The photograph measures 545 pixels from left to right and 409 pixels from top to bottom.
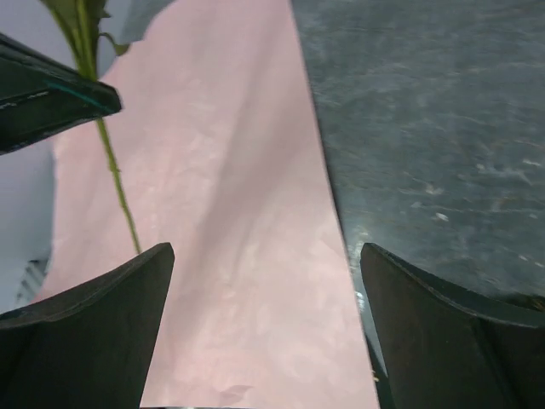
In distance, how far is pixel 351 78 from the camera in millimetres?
348

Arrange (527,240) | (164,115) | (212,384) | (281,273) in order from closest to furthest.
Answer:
(527,240)
(281,273)
(212,384)
(164,115)

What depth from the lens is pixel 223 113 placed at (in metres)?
0.436

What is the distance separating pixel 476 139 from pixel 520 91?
0.048 meters

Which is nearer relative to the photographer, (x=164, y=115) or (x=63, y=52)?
(x=164, y=115)

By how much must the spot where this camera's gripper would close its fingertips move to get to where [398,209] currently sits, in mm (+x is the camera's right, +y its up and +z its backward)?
(120, 17, -158)

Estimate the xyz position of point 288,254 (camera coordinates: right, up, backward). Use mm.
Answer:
(19, -53, -360)

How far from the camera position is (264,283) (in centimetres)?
37.2

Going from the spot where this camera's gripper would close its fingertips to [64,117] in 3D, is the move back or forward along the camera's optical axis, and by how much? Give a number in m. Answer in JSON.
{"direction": "forward", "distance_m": 0.056}

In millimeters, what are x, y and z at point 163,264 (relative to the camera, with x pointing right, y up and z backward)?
(-44, -25, -138)

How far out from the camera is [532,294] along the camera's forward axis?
0.812 feet

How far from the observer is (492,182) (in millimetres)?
270

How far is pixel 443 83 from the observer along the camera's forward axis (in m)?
0.299

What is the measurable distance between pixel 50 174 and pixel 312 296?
1.969 feet

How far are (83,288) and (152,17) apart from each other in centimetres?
59.1

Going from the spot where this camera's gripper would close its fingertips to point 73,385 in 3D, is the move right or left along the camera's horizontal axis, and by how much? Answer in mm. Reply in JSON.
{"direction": "left", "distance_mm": 43}

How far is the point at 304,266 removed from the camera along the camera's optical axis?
349 mm

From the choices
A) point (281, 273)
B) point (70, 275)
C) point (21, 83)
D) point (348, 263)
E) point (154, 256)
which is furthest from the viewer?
point (70, 275)

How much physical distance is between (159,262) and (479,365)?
11.0cm

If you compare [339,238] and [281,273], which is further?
[281,273]

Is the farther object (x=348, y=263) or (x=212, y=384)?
(x=212, y=384)

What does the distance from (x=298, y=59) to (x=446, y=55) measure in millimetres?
158

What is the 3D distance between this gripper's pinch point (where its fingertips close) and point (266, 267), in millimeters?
229

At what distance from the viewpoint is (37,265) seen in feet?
2.231

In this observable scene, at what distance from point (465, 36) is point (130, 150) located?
0.472 metres

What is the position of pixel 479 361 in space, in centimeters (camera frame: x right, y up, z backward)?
(4.2, -3.2, -6.7)

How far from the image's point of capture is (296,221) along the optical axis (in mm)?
358
